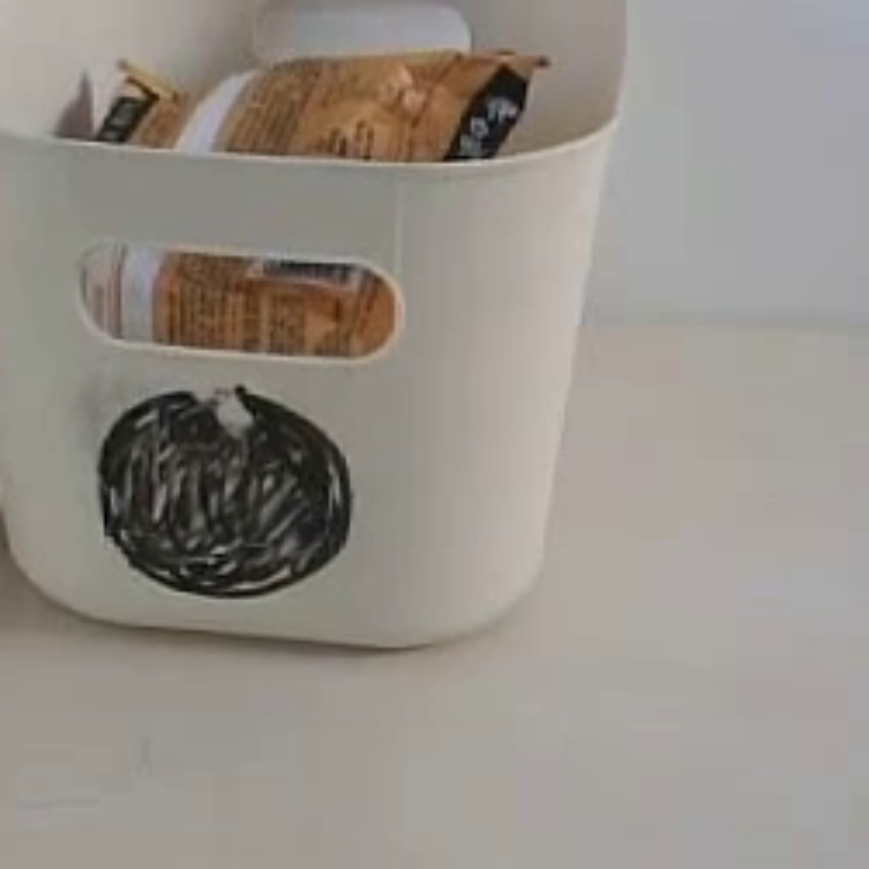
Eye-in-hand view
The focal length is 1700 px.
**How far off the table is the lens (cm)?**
The camera is at 27.4 cm.

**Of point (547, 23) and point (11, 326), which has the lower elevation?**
Point (11, 326) is lower.

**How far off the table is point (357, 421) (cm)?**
Its height is 7.8 cm.

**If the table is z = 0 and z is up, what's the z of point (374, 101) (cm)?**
Its height is 12.2 cm.

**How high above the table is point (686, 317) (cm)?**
Its height is 0.0 cm.

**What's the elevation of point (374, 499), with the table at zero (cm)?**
It's 5.4 cm up.

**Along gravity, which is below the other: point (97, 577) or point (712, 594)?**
Point (712, 594) is lower.

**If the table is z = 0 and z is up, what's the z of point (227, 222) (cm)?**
It's 13.1 cm up.

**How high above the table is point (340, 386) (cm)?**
Its height is 8.8 cm.

